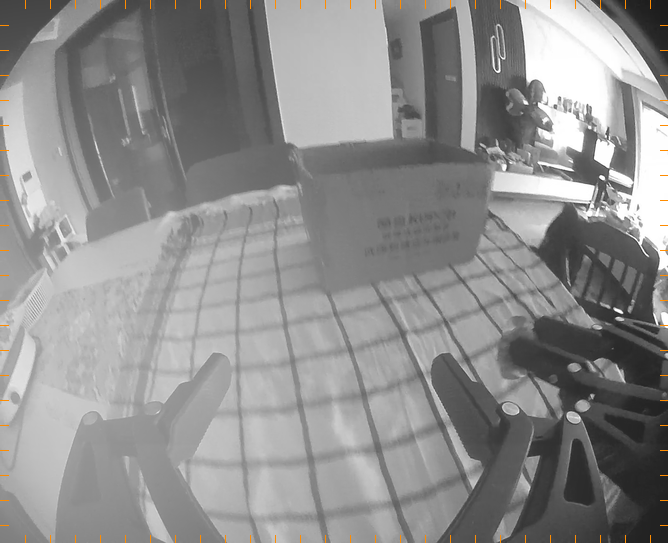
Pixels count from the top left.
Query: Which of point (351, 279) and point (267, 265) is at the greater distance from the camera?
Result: point (267, 265)
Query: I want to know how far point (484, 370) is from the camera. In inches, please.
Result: 8.5
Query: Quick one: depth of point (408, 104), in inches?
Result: 115.5
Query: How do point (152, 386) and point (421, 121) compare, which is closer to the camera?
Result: point (152, 386)
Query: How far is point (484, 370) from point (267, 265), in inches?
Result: 12.6
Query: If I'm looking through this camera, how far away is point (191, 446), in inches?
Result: 2.7
